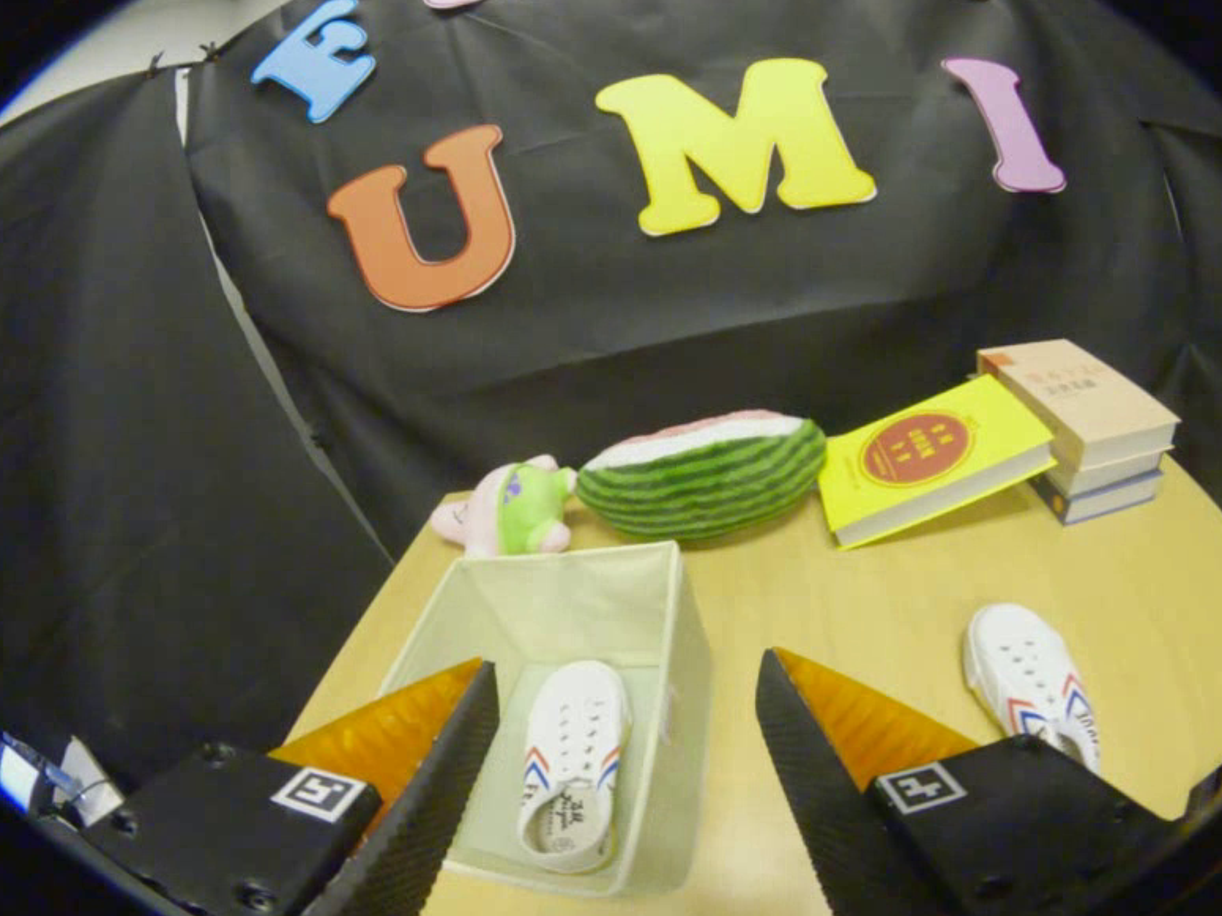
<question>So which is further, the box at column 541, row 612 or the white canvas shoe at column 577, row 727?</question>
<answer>the box</answer>
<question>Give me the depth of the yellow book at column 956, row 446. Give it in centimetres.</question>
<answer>around 48.6 cm</answer>
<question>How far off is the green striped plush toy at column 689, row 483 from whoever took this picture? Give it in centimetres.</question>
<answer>around 52.4 cm</answer>
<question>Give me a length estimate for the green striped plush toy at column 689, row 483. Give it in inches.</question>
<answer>around 11.2 in</answer>
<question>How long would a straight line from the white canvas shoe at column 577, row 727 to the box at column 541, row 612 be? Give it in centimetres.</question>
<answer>around 11.5 cm</answer>
